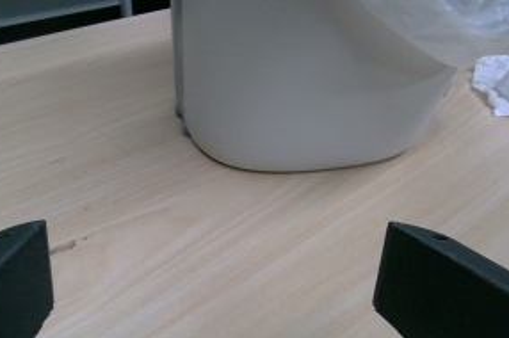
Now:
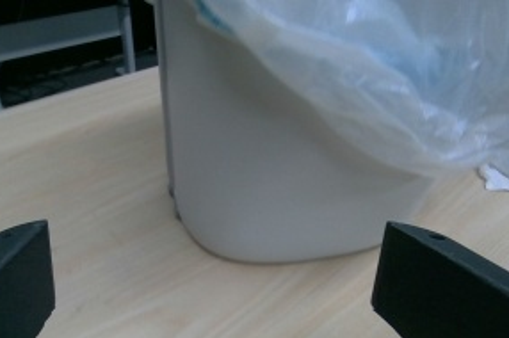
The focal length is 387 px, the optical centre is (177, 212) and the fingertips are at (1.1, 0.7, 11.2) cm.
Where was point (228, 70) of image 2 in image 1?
out of view
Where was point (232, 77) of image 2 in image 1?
out of view
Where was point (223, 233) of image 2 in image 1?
[232, 144]
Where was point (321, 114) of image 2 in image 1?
out of view
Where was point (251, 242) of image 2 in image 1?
[260, 152]
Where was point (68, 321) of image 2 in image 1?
[76, 218]
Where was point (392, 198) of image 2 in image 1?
[406, 100]
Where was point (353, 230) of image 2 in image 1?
[364, 138]
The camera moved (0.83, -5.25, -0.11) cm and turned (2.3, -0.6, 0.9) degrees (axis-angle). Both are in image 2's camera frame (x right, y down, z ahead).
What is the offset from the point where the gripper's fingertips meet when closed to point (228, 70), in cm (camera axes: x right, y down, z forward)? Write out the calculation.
Same point in image 1: out of view, so can't triangulate
Depth by eye ~ 17.6 cm
Right of the camera = (x - centre x) * depth / focal length = (228 - 177) * 17.6 / 387 = 2.3 cm
Down from the camera = (y - centre y) * depth / focal length = (70 - 212) * 17.6 / 387 = -6.5 cm
Offset = (right, down, depth) - fingertips = (2.3, -6.5, 17.6) - (1.1, 0.7, 11.2) = (1.2, -7.2, 6.4) cm
Between the fingers? no
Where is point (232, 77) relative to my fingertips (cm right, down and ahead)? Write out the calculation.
Same point in image 1: out of view, so can't triangulate
Depth by eye ~ 17.7 cm
Right of the camera = (x - centre x) * depth / focal length = (232 - 177) * 17.7 / 387 = 2.5 cm
Down from the camera = (y - centre y) * depth / focal length = (77 - 212) * 17.7 / 387 = -6.2 cm
Offset = (right, down, depth) - fingertips = (2.5, -6.2, 17.7) - (1.1, 0.7, 11.2) = (1.4, -6.9, 6.5) cm
Between the fingers? no
